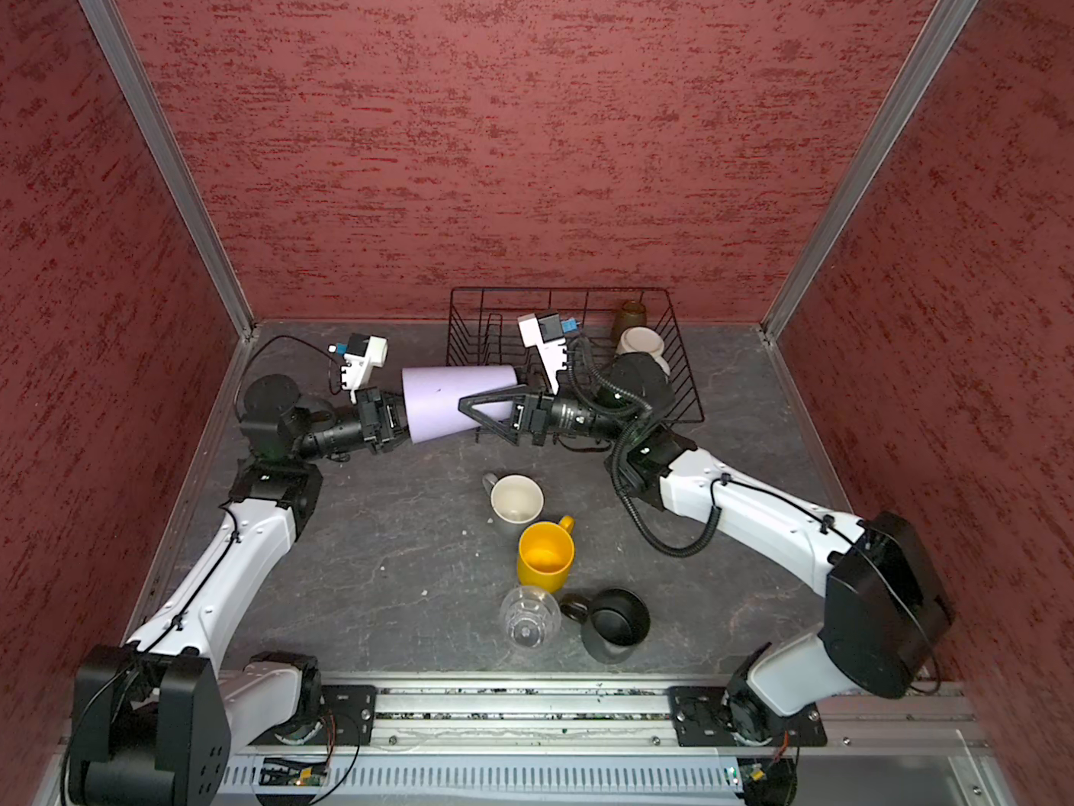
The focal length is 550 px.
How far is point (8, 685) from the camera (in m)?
0.654
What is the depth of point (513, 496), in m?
0.907
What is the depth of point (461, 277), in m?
1.172
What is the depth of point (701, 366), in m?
1.176
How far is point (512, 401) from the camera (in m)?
0.608
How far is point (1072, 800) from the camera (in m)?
0.640
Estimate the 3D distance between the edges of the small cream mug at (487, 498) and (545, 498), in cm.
9.1
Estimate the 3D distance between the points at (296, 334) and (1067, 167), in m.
1.244
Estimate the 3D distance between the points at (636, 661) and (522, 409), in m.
0.466
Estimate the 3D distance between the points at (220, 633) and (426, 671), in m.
0.424
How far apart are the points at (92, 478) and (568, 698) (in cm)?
74.7
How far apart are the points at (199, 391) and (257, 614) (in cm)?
46.7
